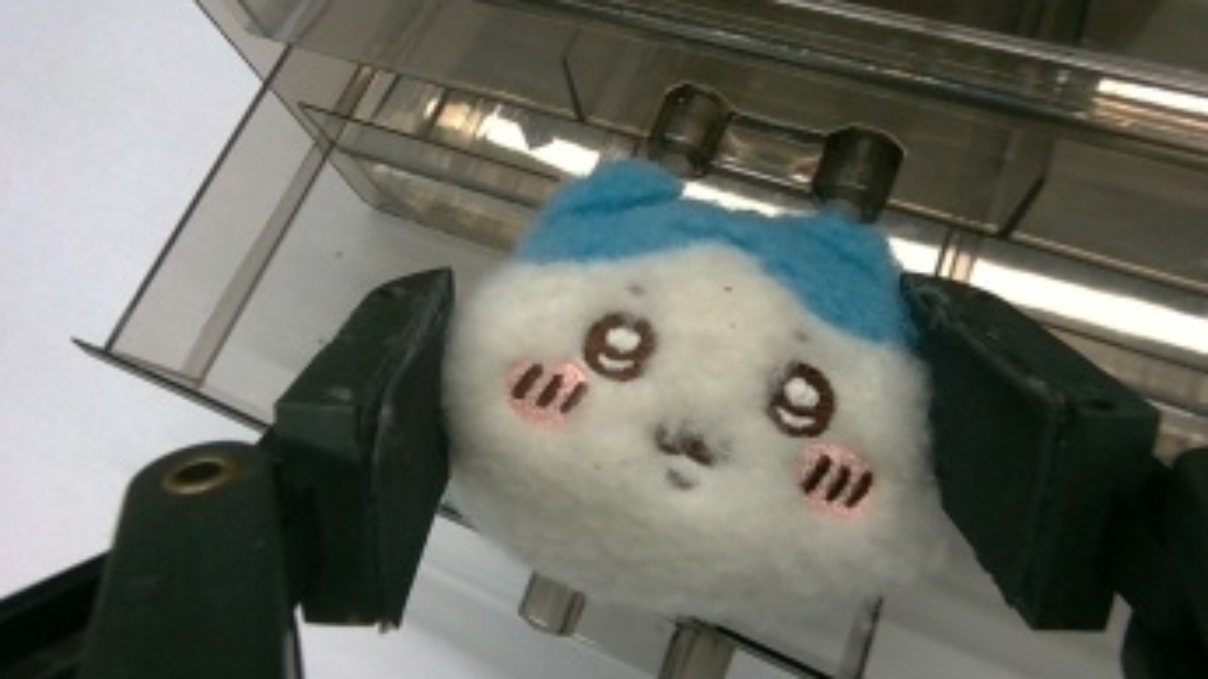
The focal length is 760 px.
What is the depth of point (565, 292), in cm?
7.6
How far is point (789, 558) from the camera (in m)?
0.071
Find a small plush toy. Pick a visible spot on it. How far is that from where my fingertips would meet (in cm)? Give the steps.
Where the fingertips would meet: pixel (668, 320), depth ~ 11.2 cm
Small plush toy: pixel (691, 425), depth ~ 7.0 cm
Forward = object depth - fingertip depth = 7.0 - 11.2 = -4.2 cm
Right of the fingertips ~ -0.1 cm
Down from the fingertips ~ 0.7 cm
Total distance = sqrt(forward**2 + right**2 + down**2) = sqrt((-4.2)**2 + (-0.1)**2 + 0.7**2) = 4.3 cm
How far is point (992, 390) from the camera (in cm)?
7.1
